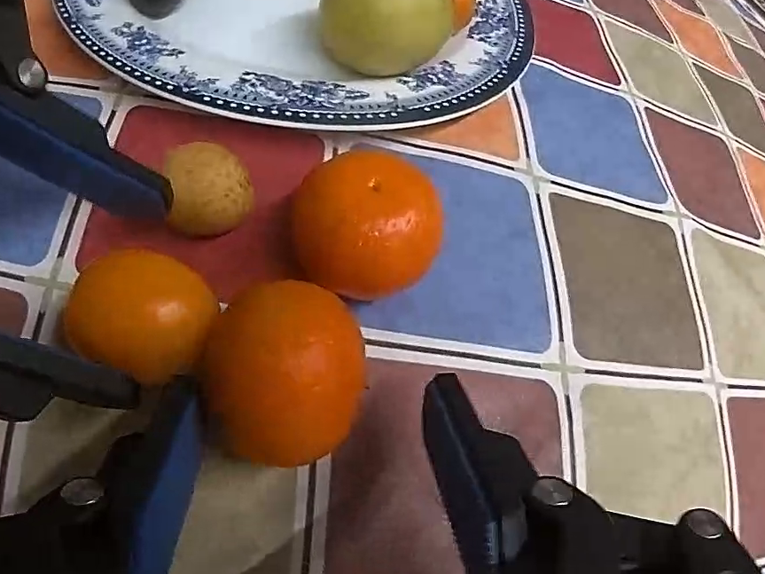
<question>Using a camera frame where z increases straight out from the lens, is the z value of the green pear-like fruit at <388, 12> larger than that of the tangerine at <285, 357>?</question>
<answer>Yes</answer>
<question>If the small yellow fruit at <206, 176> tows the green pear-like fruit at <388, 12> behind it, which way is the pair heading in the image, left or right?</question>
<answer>Left</answer>
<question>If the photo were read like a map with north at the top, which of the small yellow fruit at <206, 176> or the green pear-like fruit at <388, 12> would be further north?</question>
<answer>The green pear-like fruit</answer>
